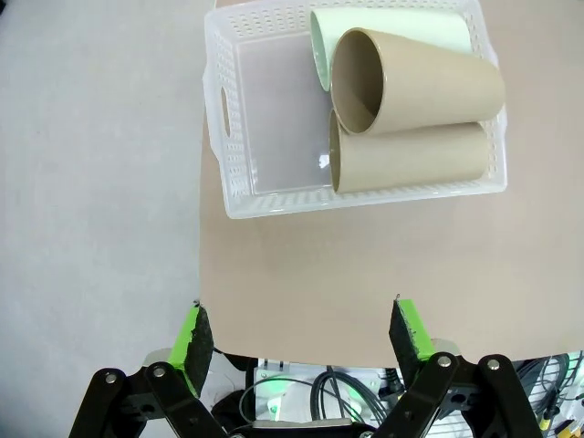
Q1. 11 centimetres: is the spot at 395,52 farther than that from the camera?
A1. yes

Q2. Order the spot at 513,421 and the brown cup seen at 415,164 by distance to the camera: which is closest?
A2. the spot at 513,421

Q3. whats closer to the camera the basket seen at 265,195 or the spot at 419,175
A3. the spot at 419,175

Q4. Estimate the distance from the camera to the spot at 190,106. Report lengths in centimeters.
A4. 121.7 centimetres

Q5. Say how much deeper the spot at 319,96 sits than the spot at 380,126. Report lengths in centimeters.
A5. 13.0 centimetres

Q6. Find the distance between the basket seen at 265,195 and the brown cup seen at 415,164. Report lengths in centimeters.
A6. 17.6 centimetres

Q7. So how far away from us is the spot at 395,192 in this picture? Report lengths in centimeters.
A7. 30.2 centimetres

